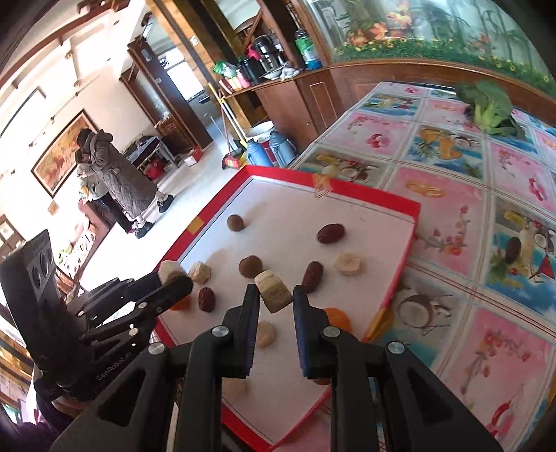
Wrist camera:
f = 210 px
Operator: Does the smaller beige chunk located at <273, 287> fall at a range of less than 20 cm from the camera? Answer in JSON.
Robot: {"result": true}
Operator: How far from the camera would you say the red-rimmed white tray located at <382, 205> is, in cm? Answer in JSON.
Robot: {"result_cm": 20.6}
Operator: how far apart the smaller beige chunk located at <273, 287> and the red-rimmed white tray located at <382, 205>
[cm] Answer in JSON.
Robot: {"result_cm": 15.6}
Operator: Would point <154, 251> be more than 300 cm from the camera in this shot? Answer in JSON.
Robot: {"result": false}
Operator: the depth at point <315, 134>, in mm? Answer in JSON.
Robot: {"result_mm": 1399}
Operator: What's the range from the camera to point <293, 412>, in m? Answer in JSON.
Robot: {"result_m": 0.126}
